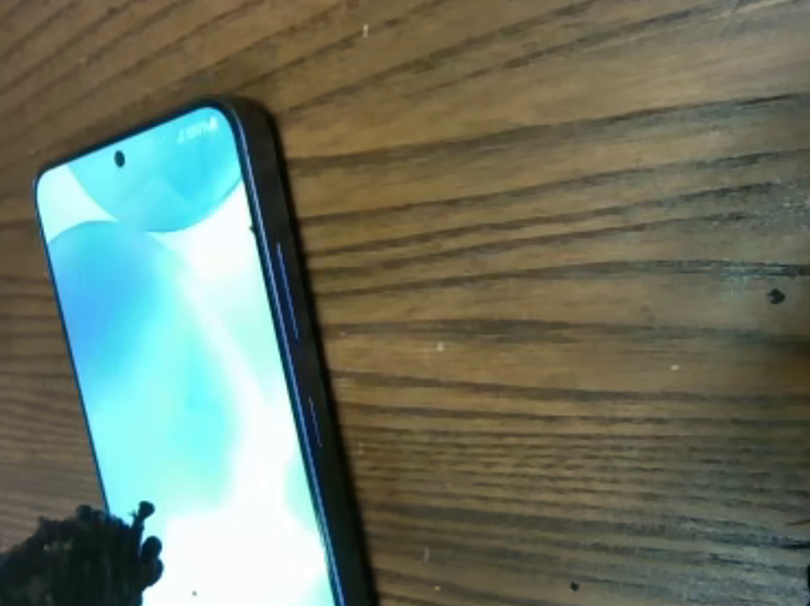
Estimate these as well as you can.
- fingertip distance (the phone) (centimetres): 9
